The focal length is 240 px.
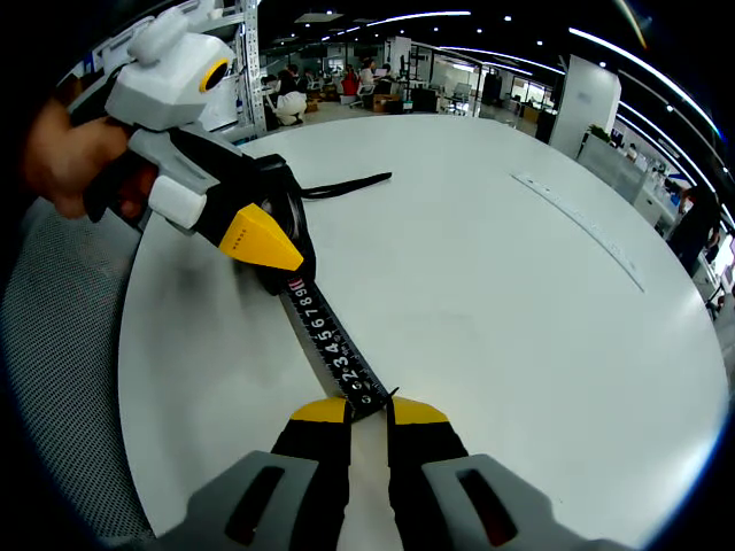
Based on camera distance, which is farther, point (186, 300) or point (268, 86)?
point (268, 86)

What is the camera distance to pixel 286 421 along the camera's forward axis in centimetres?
11.4

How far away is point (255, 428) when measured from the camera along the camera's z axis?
0.11m

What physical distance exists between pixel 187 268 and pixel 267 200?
13.3cm

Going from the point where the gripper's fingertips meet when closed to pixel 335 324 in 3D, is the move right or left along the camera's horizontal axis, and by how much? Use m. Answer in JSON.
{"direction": "left", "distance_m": 0.025}

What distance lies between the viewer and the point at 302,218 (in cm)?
14.9

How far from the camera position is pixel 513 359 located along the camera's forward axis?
0.14 metres

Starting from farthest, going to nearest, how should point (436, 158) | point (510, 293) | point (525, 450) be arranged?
point (436, 158) → point (510, 293) → point (525, 450)

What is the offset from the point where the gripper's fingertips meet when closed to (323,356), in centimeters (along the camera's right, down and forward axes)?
(-3.0, -2.2, 0.4)

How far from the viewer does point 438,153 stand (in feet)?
1.21

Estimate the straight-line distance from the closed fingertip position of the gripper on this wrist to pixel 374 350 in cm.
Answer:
2.9

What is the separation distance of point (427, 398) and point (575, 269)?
22.1 centimetres

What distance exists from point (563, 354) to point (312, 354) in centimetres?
18.3

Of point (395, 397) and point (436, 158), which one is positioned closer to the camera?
point (395, 397)

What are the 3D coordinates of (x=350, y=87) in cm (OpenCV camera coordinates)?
(-38.2, -375.8, 352.2)

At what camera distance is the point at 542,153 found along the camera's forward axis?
1.660 ft

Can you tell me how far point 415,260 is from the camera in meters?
0.20

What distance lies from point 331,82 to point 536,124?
4.74 metres

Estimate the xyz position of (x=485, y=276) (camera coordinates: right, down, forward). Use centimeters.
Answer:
(9.5, -0.7, 18.6)

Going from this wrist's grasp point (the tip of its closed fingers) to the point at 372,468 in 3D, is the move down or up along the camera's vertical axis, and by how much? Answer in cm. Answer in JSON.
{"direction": "down", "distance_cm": 3.4}

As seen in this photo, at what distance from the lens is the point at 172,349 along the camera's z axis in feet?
0.44

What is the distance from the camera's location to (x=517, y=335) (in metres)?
0.15

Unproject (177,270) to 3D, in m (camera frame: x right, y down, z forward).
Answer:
(-0.194, -0.014, 0.187)

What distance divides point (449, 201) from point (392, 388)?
8.51 inches

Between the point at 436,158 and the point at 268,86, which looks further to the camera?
the point at 268,86

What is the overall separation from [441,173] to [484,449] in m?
0.33

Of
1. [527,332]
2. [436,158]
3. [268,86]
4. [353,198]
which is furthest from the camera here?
[268,86]
